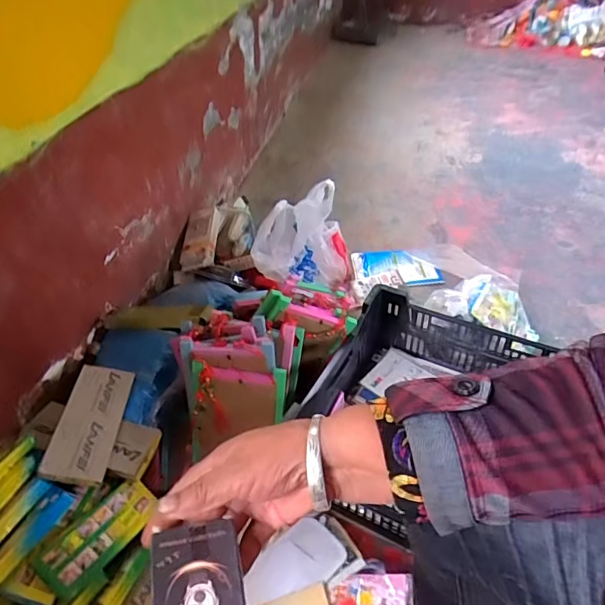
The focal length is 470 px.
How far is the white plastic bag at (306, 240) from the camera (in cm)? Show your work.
Edge pixels: (327, 179), (327, 289)
True span ≈ 26.0 cm
Apparent span = 289 − 179 = 110 px
Distance = focal length × true span ÷ apparent span = 470 × 26.0 ÷ 110 = 111.1 cm
